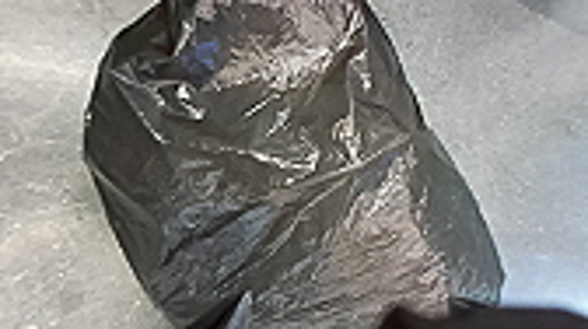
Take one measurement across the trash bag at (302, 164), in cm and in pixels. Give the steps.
Real size ~ 25.8 cm
Edges: (89, 164), (453, 164)
Size in pixels = 453 - 89 = 364 px
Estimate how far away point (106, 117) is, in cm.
19.4
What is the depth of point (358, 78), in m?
0.209
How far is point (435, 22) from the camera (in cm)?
57.7
